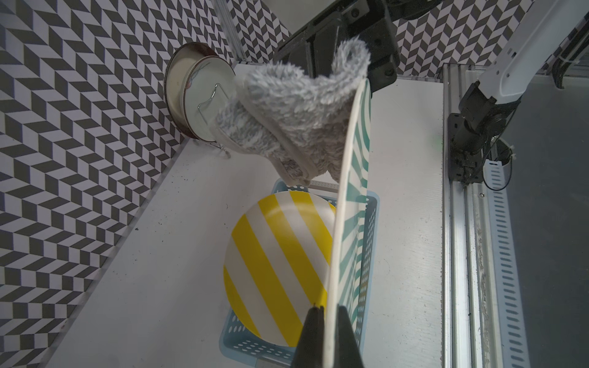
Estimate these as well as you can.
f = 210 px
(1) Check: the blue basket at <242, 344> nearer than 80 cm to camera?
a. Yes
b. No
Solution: a
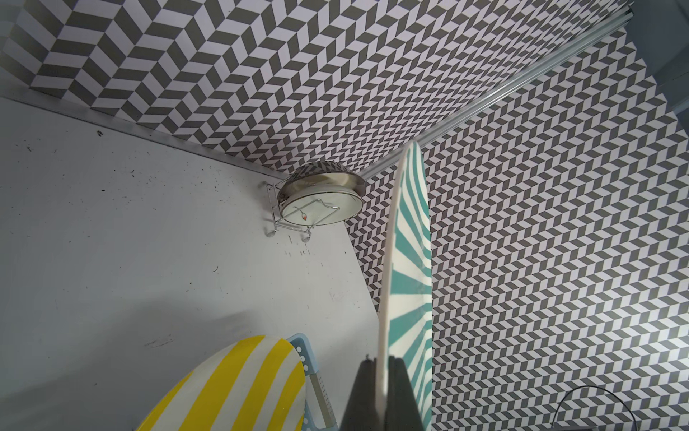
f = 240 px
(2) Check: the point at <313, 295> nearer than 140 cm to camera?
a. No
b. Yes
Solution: b
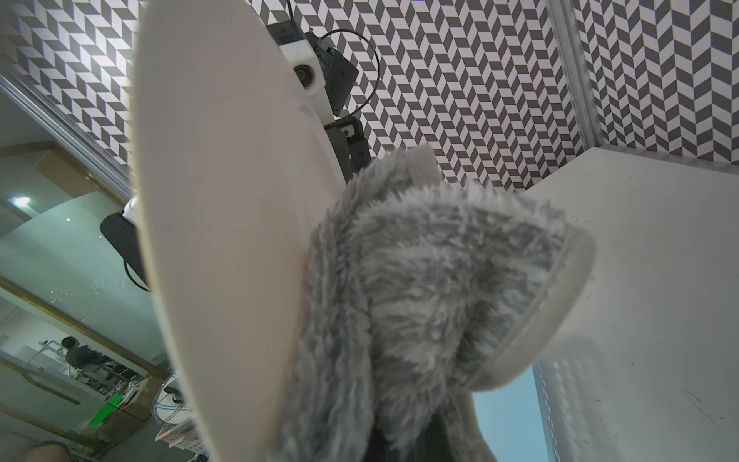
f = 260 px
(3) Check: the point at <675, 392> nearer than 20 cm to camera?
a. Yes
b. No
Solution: b
